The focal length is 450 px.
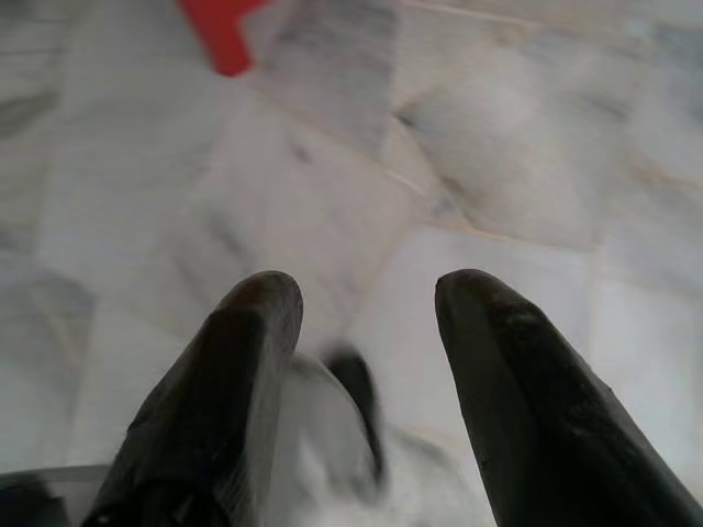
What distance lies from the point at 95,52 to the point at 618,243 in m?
0.962

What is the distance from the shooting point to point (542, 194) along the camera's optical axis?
2.019 ft

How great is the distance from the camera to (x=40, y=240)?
817mm

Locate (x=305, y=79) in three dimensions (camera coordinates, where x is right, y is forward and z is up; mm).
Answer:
(-71, 709, 289)

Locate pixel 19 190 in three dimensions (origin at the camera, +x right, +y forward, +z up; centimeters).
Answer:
(-62.5, 83.5, 13.1)

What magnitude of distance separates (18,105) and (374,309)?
79.1cm

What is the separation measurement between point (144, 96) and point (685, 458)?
1.035 m

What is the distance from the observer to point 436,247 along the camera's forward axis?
62.5 cm

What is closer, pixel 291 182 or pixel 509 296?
pixel 509 296

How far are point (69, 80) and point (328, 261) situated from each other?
64.4 centimetres

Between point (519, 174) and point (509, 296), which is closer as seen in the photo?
point (509, 296)

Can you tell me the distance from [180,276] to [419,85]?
0.469 meters

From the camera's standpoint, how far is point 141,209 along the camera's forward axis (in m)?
0.790

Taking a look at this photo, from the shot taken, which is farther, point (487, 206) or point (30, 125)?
point (30, 125)

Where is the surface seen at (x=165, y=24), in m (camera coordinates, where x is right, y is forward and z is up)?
(-0.351, 0.838, 0.447)

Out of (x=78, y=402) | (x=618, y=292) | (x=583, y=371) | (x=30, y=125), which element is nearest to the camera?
(x=583, y=371)

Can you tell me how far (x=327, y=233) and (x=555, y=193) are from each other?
32.3 cm

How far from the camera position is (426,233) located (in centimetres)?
62.8

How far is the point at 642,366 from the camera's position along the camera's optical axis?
59.0 centimetres

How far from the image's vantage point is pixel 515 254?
0.614 metres

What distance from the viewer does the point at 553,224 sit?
2.005 ft

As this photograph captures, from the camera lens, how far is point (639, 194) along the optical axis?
60.2 cm

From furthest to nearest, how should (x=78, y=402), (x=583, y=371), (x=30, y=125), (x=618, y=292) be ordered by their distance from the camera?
(x=30, y=125) > (x=78, y=402) > (x=618, y=292) > (x=583, y=371)
